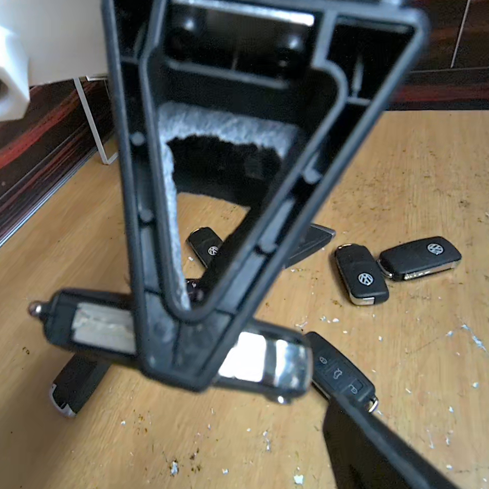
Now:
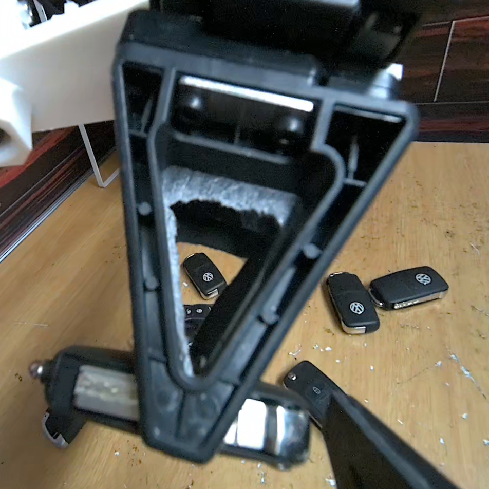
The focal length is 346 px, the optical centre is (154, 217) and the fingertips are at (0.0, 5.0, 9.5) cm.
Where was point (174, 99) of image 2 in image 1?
[167, 21]
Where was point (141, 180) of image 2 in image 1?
[134, 112]
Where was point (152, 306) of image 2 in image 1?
[147, 240]
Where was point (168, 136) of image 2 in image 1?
[162, 64]
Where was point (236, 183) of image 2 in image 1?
[235, 117]
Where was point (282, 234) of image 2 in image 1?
[282, 168]
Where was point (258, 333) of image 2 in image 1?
[256, 264]
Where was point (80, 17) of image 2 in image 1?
out of view
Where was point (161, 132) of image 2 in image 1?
[154, 57]
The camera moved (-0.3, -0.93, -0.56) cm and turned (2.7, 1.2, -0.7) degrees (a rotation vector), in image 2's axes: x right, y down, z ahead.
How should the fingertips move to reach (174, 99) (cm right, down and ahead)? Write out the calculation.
In image 1: (167, 21)
Lens distortion: small
With the camera's turn undone = (167, 21) rotated by (-2.7, -1.2, 0.7) degrees = (162, 42)
Parallax in y = 42 - 99 = -57 px
Pixels from centre = 42 - 217 = -175 px
Depth = (focal length × move down - pixels from centre × move ahead) / parallax = (346 × (-0.93) - (-175) × (-0.56)) / (-57) = (-321.78 - 98) / (-57) = -419.78 / (-57) = 7.4 cm
Right of the camera ≈ 0.4 cm
Down from the camera ≈ -2.3 cm
From the fingertips = (right, down, depth) - fingertips = (0.4, -2.3, 7.4) - (0.0, 5.0, 9.5) = (0.4, -7.3, -2.1) cm
Would the fingertips close on that exact spot? no
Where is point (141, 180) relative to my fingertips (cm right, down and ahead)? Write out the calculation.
In image 1: (134, 112)
Lens distortion: small
With the camera's turn undone = (134, 112) rotated by (-2.7, -1.2, 0.7) degrees = (128, 129)
Parallax in y = 129 - 180 = -51 px
Pixels from centre = 129 - 217 = -88 px
Depth = (focal length × move down - pixels from centre × move ahead) / parallax = (346 × (-0.93) - (-88) × (-0.56)) / (-51) = (-321.78 - 49.28) / (-51) = -371.06 / (-51) = 7.3 cm
Right of the camera = (x - centre x) × depth / focal length = (141 - 154) × 7.3 / 346 = -0.3 cm
Down from the camera = (y - centre y) × depth / focal length = (180 - 217) × 7.3 / 346 = -0.8 cm
From the fingertips = (right, down, depth) - fingertips = (-0.3, -0.8, 7.3) - (0.0, 5.0, 9.5) = (-0.3, -5.8, -2.2) cm
Would the fingertips close on that exact spot? no
